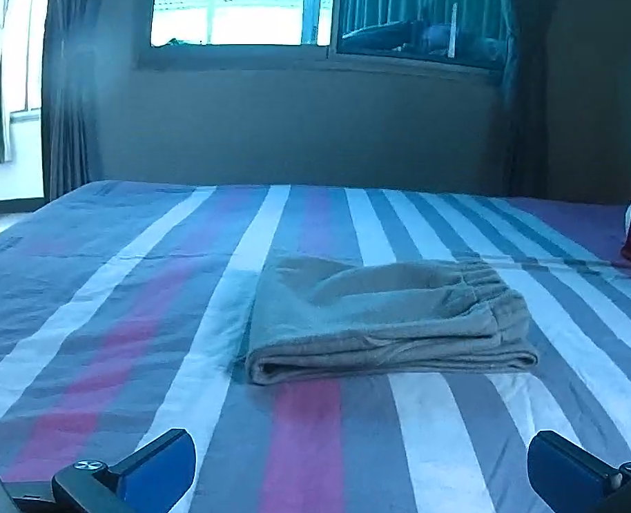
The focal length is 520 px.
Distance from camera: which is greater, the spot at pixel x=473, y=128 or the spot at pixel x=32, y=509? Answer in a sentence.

The farther one is the spot at pixel x=473, y=128.

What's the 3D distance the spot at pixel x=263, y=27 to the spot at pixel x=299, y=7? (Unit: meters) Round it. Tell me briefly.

About 0.2 meters apart.

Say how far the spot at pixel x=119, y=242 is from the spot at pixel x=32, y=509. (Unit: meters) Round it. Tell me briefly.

Close to 0.8 meters.

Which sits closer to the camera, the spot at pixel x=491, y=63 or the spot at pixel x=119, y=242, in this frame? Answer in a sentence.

Pretty sure it's the spot at pixel x=119, y=242.

